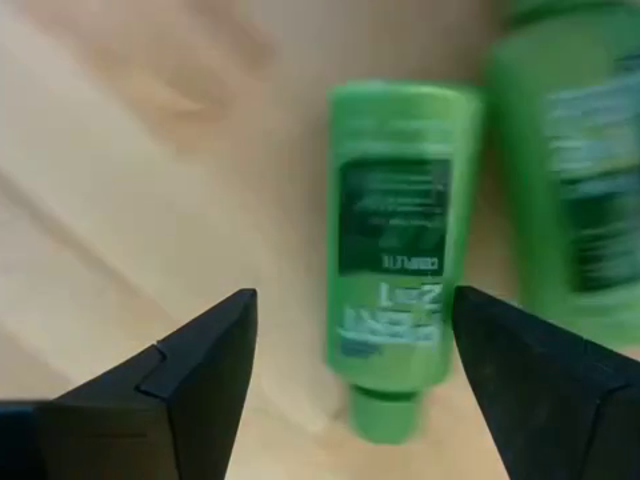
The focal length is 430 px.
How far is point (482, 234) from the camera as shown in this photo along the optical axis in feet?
0.42

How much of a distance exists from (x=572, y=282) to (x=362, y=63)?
78 millimetres

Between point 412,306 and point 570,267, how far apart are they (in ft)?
0.12

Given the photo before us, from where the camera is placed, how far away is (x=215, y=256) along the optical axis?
13.7 centimetres

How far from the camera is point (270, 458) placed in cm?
15.6

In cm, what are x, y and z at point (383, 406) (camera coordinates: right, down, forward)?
(1.7, 4.6, 11.9)

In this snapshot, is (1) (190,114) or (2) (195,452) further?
(1) (190,114)

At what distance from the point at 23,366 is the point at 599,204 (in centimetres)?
18.9

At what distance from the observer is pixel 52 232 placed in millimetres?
143

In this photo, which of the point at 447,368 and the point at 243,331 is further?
the point at 447,368

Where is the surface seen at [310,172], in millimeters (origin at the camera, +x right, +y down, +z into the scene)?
(-3, -20, 129)

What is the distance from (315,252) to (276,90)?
4.9 cm

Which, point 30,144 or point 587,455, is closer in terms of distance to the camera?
point 587,455

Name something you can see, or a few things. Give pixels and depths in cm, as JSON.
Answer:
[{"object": "green bottles", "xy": [395, 254], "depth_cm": 10.4}]

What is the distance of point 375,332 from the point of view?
0.11 metres

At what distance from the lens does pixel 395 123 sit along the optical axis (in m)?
0.10

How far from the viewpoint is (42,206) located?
5.54 inches

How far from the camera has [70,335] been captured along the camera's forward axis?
0.498 ft
